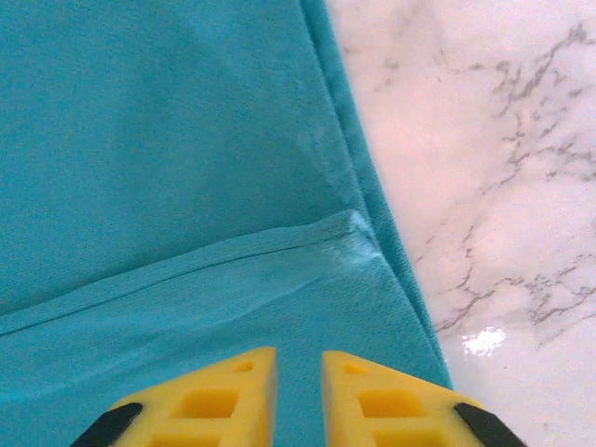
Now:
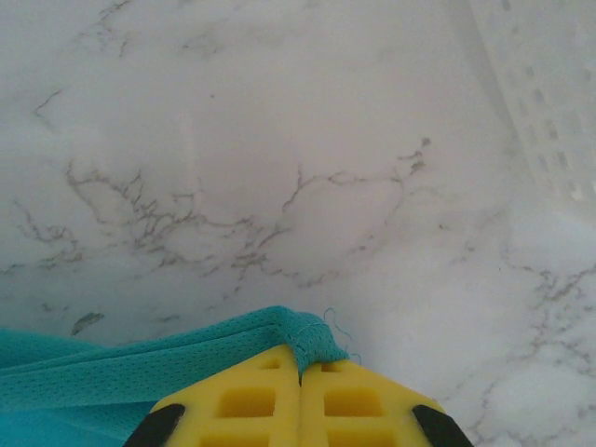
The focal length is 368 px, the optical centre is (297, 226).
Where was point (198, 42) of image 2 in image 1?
out of view
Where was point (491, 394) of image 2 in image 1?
[473, 239]
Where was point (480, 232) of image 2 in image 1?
[400, 40]
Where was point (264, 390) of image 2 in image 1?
on the gripper
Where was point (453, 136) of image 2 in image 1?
out of view
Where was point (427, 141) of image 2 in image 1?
out of view
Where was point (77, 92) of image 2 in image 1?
out of view
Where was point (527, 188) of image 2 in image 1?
out of view
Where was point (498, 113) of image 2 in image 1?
out of view
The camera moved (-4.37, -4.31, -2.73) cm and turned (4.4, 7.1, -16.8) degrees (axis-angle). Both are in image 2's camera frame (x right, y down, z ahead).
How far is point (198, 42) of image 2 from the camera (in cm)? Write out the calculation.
Same point in image 1: out of view, so can't triangulate
Depth by eye ≈ 14.6 cm
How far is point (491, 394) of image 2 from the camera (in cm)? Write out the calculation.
Same point in image 1: (473, 239)
Lens distortion: small
With the camera's turn undone = (473, 239) rotated by (-4.4, -7.1, 16.8) degrees = (407, 308)
Shift in y = 308 − 394 = -86 px
Pixels from centre = 308 − 226 = 82 px
Depth = (focal length × move down − pixels from centre × move ahead) ÷ shift = (368 × (-4.31) − 82 × (-2.73)) ÷ (-86) = (-1586.08 − (-223.86)) ÷ (-86) = -1362.22 ÷ (-86) = 15.8 cm
